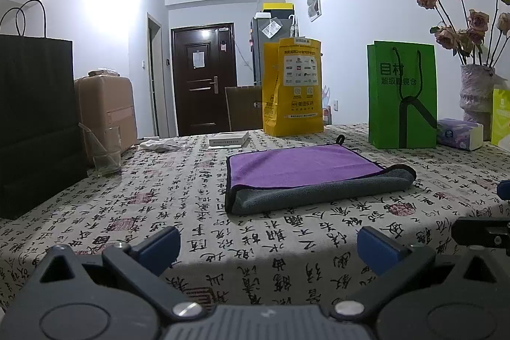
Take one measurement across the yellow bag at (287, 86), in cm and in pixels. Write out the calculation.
True size ≈ 19.5 cm
Edge pixels: (262, 87), (321, 85)
Size in the image = √((321 - 262)² + (87 - 85)²) = 59 px
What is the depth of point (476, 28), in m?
0.559
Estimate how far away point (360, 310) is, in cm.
5.7
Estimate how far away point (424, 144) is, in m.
0.646
